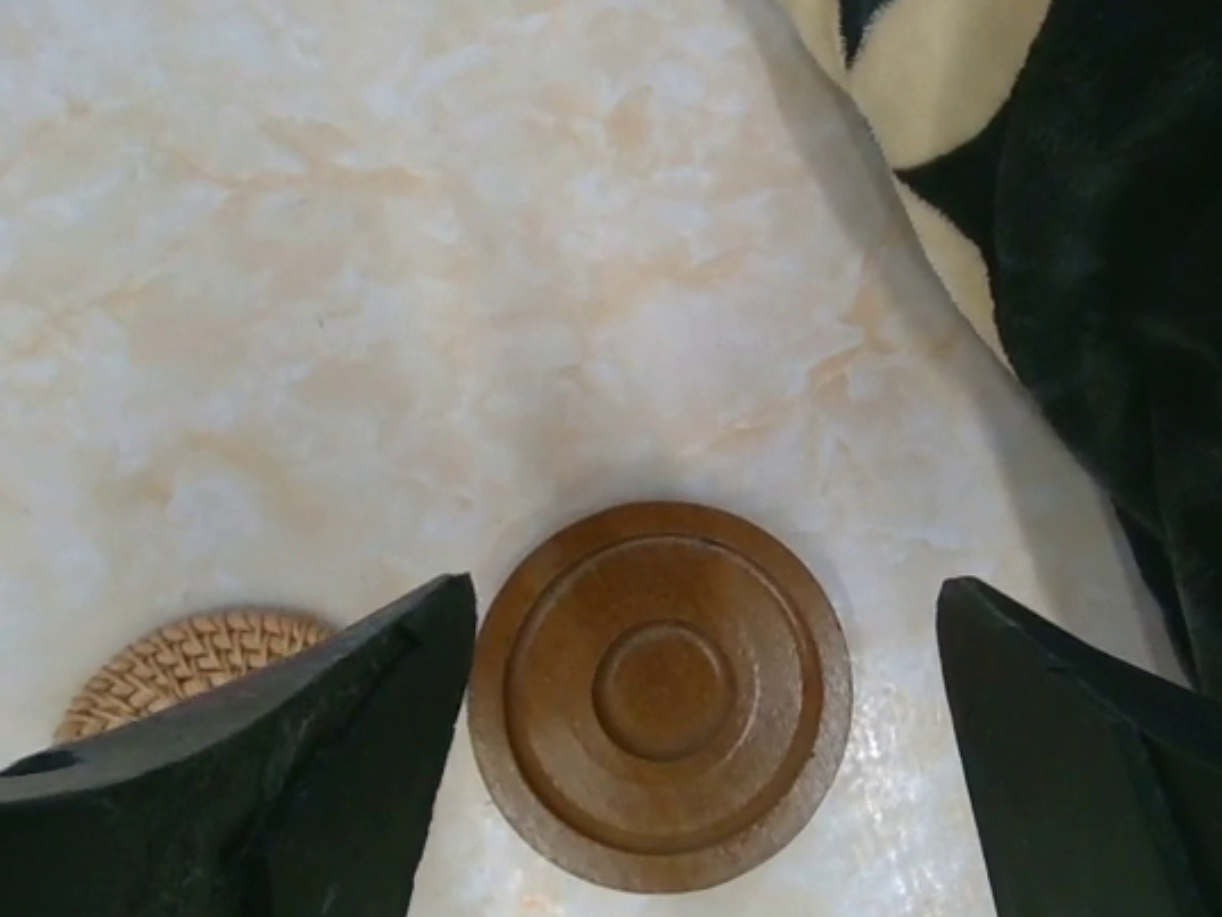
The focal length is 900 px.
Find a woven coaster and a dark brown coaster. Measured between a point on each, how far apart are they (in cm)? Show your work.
Woven coaster: at (194, 654), depth ≈ 24.4 cm
Dark brown coaster: at (661, 683), depth ≈ 25.6 cm
Offset across the image ≈ 12.8 cm
Depth offset = 25.6 − 24.4 = 1.2 cm
Straight-line distance = √(offset across the image² + depth offset²) = √(12.8² + 1.2²) = 12.9 cm
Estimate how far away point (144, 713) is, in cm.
24.1
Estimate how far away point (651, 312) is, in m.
0.276
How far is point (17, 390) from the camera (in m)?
0.251
